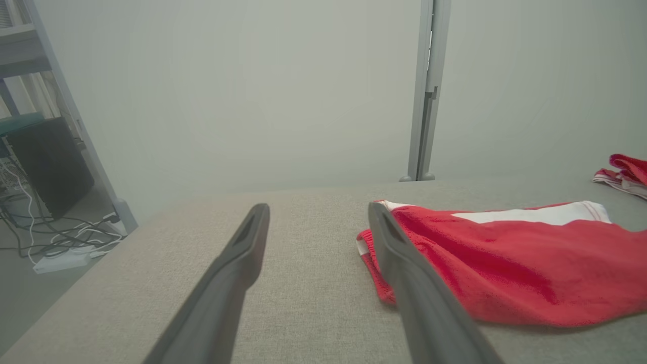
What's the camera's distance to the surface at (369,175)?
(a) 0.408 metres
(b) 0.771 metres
b
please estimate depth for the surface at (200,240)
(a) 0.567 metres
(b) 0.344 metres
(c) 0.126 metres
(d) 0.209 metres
b
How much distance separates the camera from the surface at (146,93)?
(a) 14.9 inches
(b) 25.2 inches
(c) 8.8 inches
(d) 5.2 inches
b
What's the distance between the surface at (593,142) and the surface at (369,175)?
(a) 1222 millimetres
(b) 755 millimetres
b
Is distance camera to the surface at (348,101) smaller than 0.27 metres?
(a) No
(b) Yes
a
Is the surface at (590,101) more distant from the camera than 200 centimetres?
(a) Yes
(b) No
b
